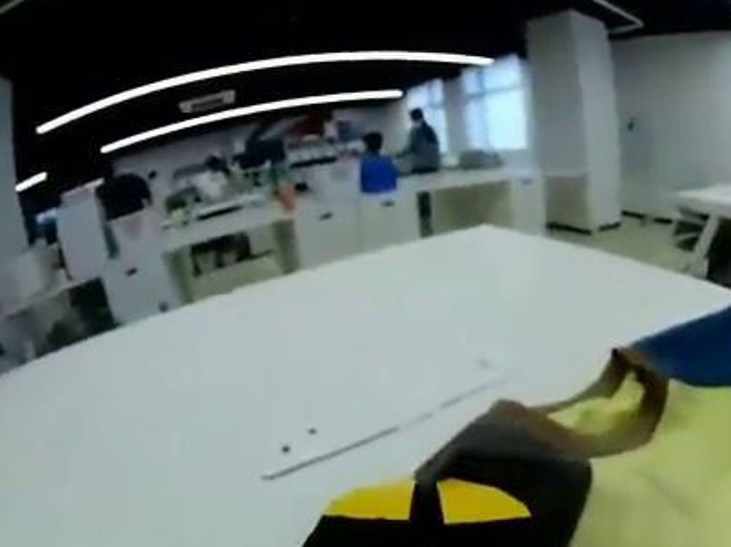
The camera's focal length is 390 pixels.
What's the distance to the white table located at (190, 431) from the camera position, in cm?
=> 37.8
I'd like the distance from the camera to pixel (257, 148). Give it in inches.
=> 203.9
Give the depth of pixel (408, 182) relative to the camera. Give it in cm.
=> 271.3
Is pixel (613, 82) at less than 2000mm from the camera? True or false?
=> False.
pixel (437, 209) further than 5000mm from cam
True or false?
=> False.
